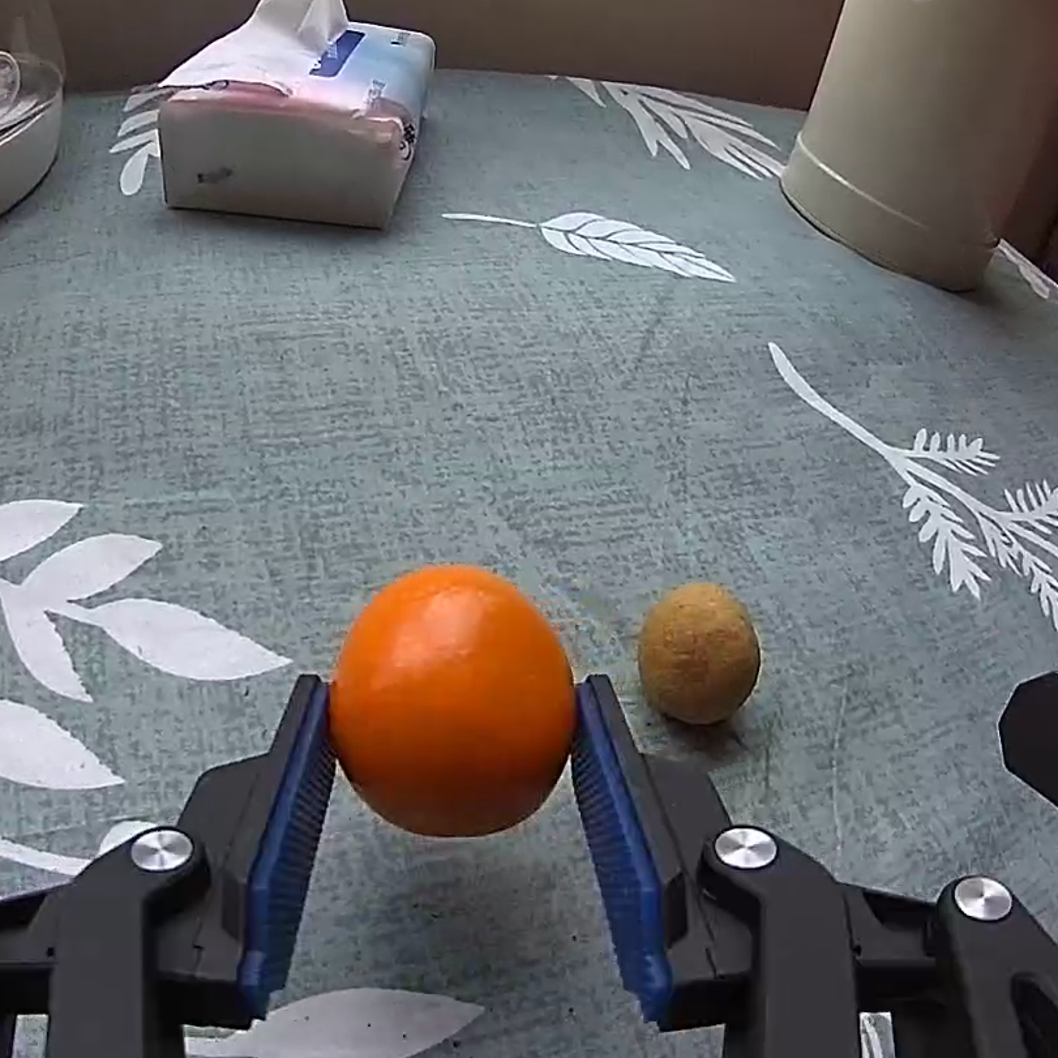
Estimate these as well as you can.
Would the orange at 452,677 need a longer hook than the tissue pack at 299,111 to pull it in to the camera? -> no
Tap the tissue pack on its right side, camera view. Does the tissue pack end up farther or closer, relative to the smaller yellow-brown fruit at 698,654? -> farther
If you had to point to where the tissue pack isn't, would you point right or left of centre? -> right
Using pixel coordinates with the origin at the top-left corner, does the smaller yellow-brown fruit at 698,654 have a larger x value than the orange at 452,677? -> yes
If depth is the z coordinate along the optical axis, pointing away from the lens, is the depth of the smaller yellow-brown fruit at 698,654 higher than that of the tissue pack? -> no
